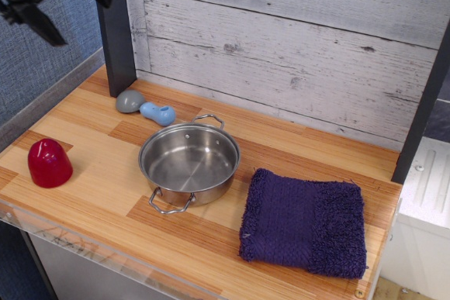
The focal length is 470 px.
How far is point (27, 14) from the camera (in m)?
0.356
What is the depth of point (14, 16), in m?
0.361
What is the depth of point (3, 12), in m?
0.356
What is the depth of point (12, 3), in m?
0.353
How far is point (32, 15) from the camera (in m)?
0.359
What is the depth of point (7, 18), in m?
0.358
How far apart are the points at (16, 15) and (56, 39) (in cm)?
3.6
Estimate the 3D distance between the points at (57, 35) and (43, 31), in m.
0.013
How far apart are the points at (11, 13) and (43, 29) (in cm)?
2.5
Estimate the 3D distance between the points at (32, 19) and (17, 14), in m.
0.012
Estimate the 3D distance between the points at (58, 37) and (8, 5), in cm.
4.4
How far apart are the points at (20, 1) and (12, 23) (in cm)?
2.0
